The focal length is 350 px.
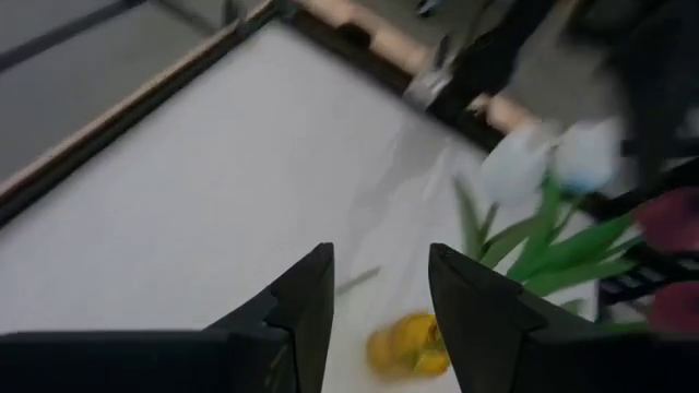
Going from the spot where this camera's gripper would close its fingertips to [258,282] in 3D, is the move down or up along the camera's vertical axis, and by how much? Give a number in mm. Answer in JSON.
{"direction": "down", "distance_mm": 78}

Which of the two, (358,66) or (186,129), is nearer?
(186,129)

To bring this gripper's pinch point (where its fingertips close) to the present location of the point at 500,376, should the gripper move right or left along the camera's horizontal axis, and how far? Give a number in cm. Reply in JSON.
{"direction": "right", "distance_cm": 1.8}

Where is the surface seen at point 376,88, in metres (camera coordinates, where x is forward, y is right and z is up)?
(0.654, 0.045, 0.206)

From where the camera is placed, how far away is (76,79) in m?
1.438

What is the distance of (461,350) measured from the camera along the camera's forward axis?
3.23 inches

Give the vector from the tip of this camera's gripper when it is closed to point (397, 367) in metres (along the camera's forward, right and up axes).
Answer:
(0.259, 0.037, -0.156)

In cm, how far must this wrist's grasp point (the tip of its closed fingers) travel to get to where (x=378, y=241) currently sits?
39.0

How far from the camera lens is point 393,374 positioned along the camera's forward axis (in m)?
0.383

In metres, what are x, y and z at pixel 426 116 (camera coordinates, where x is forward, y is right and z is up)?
(0.664, 0.140, 0.158)

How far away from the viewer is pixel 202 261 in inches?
16.01

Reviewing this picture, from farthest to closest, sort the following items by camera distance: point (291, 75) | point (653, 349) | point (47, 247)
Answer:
1. point (291, 75)
2. point (47, 247)
3. point (653, 349)

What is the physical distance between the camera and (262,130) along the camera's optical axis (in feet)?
1.718

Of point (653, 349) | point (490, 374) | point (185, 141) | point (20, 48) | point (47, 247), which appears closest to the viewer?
point (653, 349)

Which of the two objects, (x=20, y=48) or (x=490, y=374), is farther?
(x=20, y=48)

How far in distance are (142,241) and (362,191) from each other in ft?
0.952

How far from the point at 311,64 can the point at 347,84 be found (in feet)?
0.238

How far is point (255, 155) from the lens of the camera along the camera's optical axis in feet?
1.638

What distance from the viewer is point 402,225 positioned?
52.3 centimetres

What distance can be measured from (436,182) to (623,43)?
42.3 centimetres

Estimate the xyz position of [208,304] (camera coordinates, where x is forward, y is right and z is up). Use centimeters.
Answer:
(38.7, -15.8, -11.4)

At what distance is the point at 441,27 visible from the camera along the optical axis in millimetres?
2533

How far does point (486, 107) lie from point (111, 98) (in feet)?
4.839

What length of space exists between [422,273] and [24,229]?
18.22 inches

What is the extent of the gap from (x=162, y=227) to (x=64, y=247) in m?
0.093

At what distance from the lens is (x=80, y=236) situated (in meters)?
0.377

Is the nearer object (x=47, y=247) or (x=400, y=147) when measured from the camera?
(x=47, y=247)
